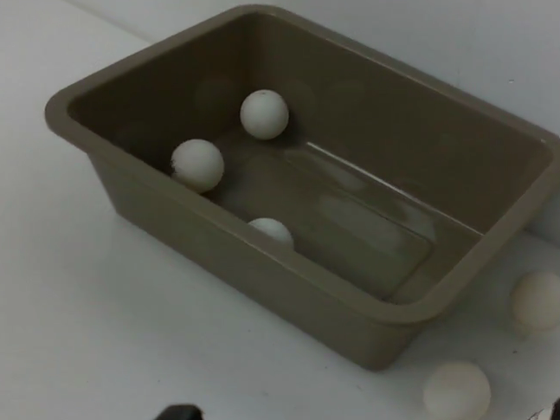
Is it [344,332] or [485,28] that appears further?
[485,28]

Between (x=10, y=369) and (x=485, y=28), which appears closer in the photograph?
(x=10, y=369)

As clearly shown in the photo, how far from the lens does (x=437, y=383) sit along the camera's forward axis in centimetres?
45.1

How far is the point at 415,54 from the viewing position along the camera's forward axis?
597 millimetres

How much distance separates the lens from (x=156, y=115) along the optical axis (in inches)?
24.01

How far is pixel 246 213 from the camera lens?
60.3 centimetres

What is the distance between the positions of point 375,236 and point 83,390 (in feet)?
0.774

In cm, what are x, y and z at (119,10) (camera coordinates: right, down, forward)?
(-15.3, -19.2, 79.5)

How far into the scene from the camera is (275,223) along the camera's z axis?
545 millimetres

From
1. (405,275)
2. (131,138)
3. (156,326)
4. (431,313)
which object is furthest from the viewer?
(131,138)

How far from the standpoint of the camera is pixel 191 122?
2.104 ft

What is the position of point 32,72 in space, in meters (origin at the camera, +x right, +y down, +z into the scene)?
(-0.219, -0.122, 0.737)

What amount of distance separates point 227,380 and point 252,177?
199 millimetres

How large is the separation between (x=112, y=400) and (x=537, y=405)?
261 mm

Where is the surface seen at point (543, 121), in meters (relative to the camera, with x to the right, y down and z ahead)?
(0.189, -0.064, 0.554)

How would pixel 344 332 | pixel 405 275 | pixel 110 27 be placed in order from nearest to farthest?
pixel 344 332
pixel 405 275
pixel 110 27

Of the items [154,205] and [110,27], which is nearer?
[154,205]

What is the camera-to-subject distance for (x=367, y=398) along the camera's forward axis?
479mm

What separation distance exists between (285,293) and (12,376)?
0.556 feet

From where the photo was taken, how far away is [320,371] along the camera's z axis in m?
0.493

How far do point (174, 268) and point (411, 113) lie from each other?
0.695 ft

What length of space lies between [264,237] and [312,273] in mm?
39

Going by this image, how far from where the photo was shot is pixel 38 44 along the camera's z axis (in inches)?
30.37
